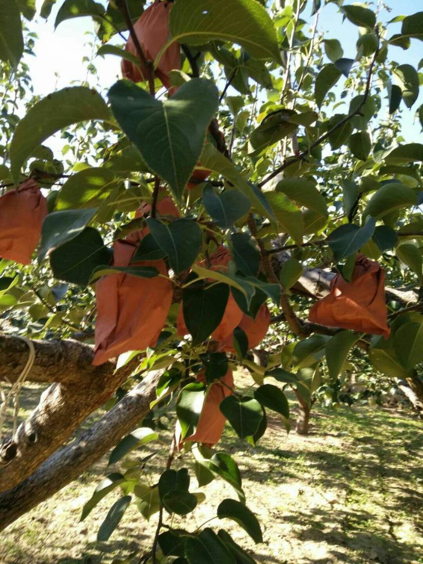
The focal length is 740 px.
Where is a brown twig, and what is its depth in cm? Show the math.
Location: (328, 132)
Endpoints: (260, 187), (378, 45)
Span in the image = √((378 - 260)² + (187 - 45)²) = 185 px
Physical span ≈ 29.4 cm
Distance from the camera = focal length · physical span / span in the image = 740 · 29.4 / 185 = 117.6 cm
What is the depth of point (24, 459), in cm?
159.4
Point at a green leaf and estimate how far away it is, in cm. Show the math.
Location: (166, 126)
Endpoints: (127, 81), (192, 172)
Span in the image = √((192 - 127)² + (172 - 81)²) = 112 px
Physical span ≈ 10.2 cm
Distance from the camera = focal length · physical span / span in the image = 740 · 10.2 / 112 = 67.4 cm
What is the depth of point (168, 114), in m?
0.69
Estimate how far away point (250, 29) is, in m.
0.84
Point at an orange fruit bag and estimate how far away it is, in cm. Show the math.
Location: (129, 305)
Endpoints: (116, 356), (146, 229)
Span in the image = √((146 - 116)² + (356 - 229)²) = 130 px
Physical span ≈ 15.6 cm
Distance from the camera = focal length · physical span / span in the image = 740 · 15.6 / 130 = 88.8 cm
